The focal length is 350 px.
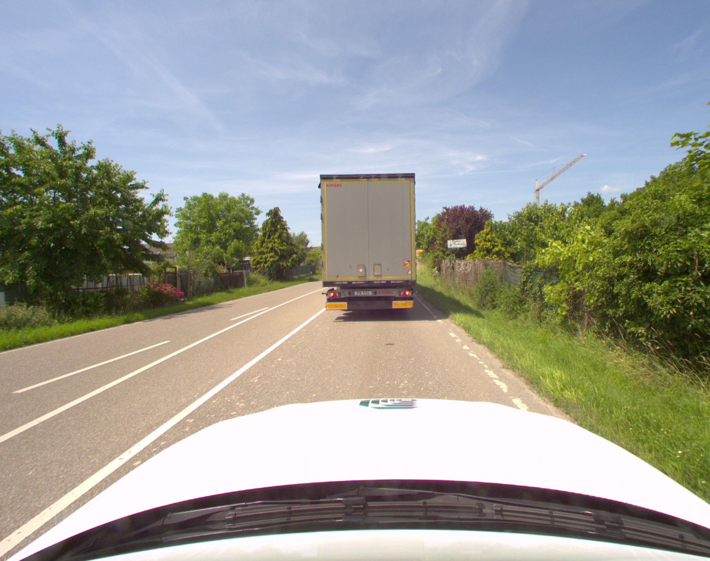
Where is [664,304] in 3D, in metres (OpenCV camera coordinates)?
(3.64, 0.28, 3.88)

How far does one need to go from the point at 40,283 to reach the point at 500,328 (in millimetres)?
13890

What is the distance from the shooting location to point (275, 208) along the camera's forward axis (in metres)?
37.0

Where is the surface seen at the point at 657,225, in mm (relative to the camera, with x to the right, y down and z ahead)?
(3783, -670, 4079)

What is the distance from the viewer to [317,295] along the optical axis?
60.5 feet

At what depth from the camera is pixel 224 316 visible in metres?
12.0

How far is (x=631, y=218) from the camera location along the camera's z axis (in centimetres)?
417

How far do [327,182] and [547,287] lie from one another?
6130 millimetres

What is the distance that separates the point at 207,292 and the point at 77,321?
40.5 ft

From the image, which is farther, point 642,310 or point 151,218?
point 151,218

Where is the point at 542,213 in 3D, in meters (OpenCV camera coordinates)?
(9.09, -3.21, 16.20)

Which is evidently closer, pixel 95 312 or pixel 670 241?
pixel 670 241

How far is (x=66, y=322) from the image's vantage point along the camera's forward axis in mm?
11720

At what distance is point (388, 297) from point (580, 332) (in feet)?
15.9

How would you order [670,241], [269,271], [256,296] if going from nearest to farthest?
[670,241]
[256,296]
[269,271]

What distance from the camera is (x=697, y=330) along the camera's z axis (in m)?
3.86

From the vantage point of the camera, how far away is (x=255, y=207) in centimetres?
5461

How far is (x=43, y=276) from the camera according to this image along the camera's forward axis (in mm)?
12991

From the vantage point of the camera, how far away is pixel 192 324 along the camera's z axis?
1048 cm

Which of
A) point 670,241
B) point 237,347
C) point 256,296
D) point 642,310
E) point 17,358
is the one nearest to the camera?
point 670,241

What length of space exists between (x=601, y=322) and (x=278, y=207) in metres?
34.7

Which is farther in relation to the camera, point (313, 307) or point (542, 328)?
point (313, 307)

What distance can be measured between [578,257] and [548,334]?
5.77 ft
